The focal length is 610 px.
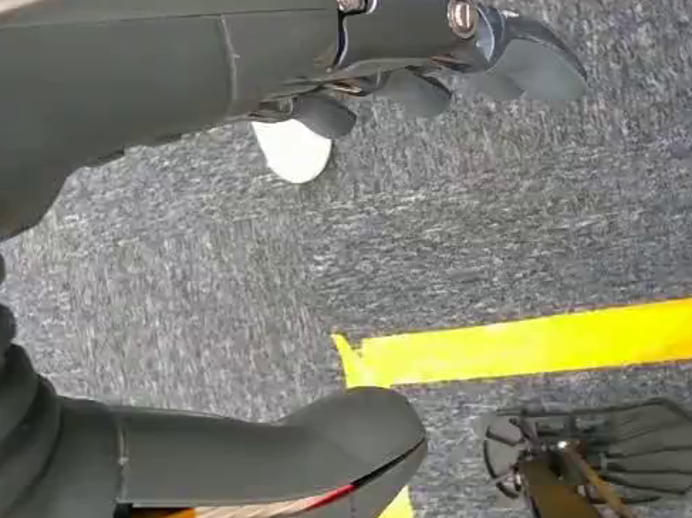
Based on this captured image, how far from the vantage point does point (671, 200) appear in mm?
555

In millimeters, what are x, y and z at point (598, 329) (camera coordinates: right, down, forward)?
(262, 74, 606)

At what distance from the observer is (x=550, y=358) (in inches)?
25.06

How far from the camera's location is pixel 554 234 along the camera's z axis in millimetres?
621

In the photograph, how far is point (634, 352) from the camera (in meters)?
0.588

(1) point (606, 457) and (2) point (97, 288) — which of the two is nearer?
(1) point (606, 457)

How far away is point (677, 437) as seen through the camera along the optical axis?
1.852 feet

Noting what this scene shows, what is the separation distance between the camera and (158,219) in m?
0.929

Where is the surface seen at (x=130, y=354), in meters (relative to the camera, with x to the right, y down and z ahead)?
(-0.327, 0.146, 0.991)

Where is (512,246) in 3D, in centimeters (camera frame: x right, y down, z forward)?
(18.2, -1.4, 64.8)

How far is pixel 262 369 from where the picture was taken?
85.5 centimetres

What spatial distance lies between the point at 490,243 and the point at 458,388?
0.571 ft

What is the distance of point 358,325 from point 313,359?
87 mm

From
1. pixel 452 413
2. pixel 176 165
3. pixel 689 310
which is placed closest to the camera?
pixel 689 310

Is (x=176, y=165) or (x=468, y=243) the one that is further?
(x=176, y=165)

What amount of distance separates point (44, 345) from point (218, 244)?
0.429 meters

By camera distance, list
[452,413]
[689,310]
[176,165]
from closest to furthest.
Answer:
[689,310] < [452,413] < [176,165]

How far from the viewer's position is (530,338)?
64.7 centimetres

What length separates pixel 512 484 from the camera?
66.1 cm

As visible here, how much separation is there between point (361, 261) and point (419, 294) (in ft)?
0.283

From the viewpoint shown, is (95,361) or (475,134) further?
(95,361)

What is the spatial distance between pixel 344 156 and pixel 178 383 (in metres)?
0.437

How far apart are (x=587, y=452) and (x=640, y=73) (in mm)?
388
